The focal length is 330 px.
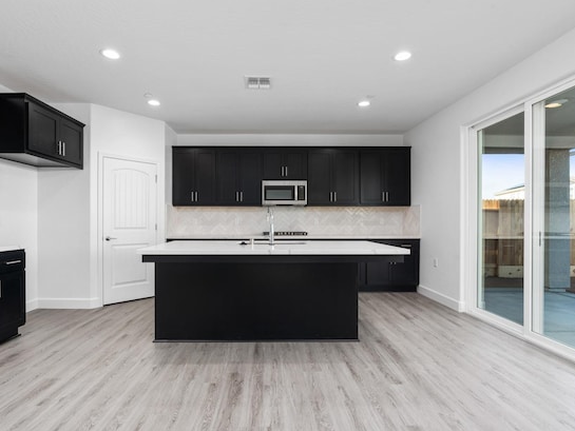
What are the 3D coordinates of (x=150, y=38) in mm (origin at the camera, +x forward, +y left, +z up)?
(2709, 1153, 1483)

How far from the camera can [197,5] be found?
232cm

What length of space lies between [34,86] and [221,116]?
2258 millimetres

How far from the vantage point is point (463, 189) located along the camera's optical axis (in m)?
4.28

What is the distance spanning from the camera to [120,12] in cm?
236

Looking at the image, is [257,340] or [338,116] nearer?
[257,340]

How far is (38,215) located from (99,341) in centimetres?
222

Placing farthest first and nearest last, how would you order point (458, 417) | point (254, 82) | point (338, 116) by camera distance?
point (338, 116)
point (254, 82)
point (458, 417)

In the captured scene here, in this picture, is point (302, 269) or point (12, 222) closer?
point (302, 269)

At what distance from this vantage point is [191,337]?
3089 millimetres

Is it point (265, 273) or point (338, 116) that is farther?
point (338, 116)

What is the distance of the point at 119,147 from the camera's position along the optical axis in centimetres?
452

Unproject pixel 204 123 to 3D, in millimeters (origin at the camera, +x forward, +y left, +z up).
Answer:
(5199, 1341, 1464)

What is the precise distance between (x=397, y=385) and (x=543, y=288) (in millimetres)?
1855

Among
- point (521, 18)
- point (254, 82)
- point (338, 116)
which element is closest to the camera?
point (521, 18)

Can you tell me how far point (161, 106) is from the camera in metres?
4.38

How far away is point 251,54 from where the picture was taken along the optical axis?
3022 millimetres

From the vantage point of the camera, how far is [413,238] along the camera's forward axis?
5.39 meters

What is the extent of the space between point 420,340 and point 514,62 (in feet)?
9.24

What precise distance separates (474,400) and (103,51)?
156 inches

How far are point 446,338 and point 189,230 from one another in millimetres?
4255

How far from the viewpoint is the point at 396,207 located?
5.96m

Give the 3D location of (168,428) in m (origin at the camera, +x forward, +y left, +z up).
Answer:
(1.80, 0.67, -1.19)
